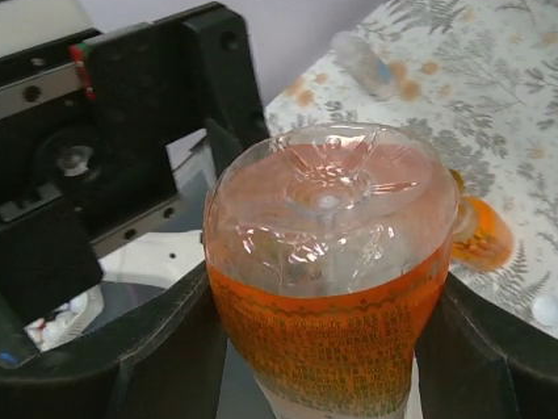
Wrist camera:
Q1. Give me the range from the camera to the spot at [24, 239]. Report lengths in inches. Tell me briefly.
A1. Roughly 7.4 inches from the viewpoint.

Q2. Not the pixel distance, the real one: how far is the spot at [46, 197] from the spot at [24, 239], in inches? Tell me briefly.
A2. roughly 0.6 inches

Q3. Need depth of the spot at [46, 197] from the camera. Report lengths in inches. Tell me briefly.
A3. Somewhere near 7.5 inches.

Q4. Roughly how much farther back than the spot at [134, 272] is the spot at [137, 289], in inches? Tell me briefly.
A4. The spot at [137, 289] is farther by 12.6 inches.

